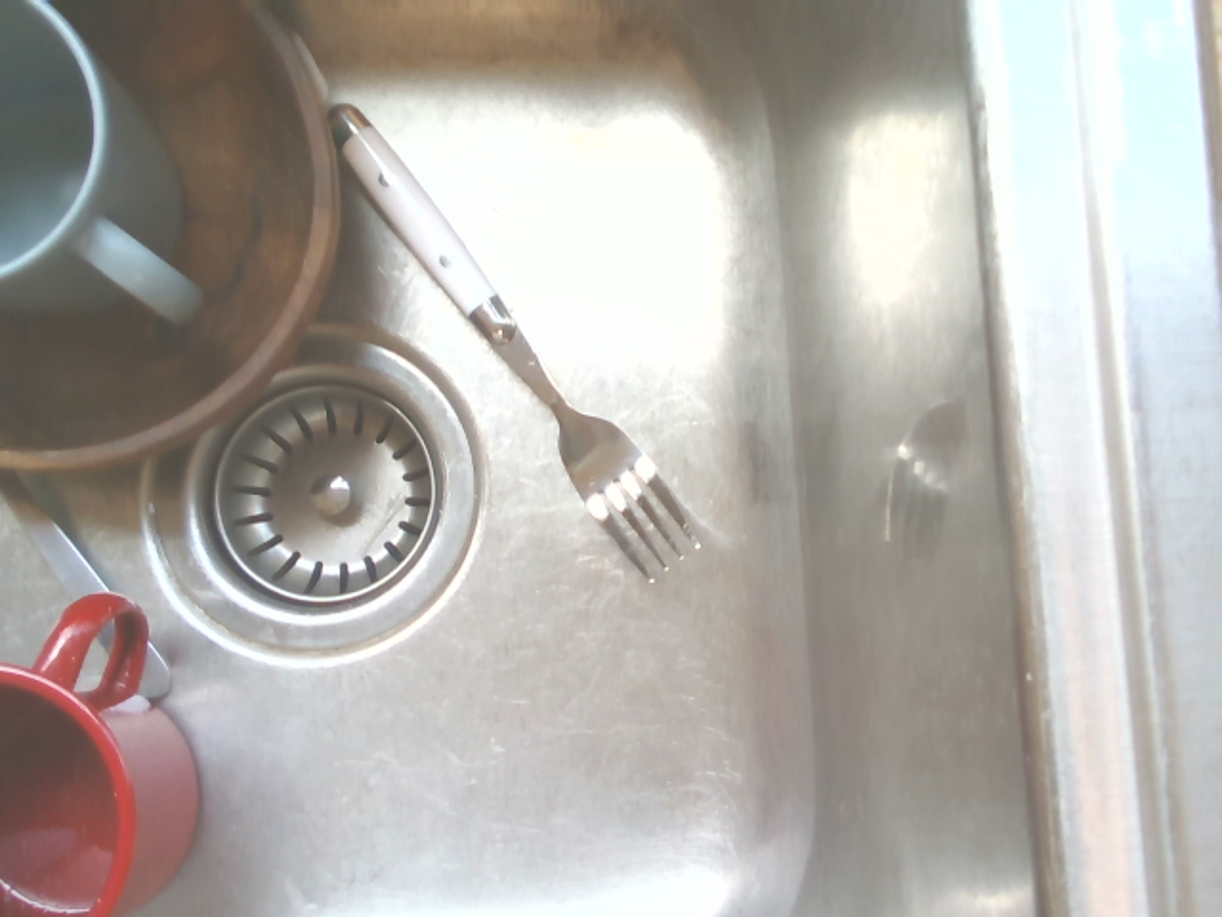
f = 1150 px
To correct an aim that landed on the fork at pixel (617, 478) when the drain strainer at pixel (325, 497) was the target, which way in the image should it move, right or left? Answer: left
If I poke the drain strainer at pixel (325, 497) on its left side, will it slide toward the centre of the photo? Answer: yes
Were this image turned on its side clockwise, would the fork at pixel (617, 478) be shown above or below the blue-gray mug at pixel (90, 195)? Answer: below
Is the horizontal gap from the brown bowl at pixel (111, 386) to the left edge bigger than half the image width? Answer: no
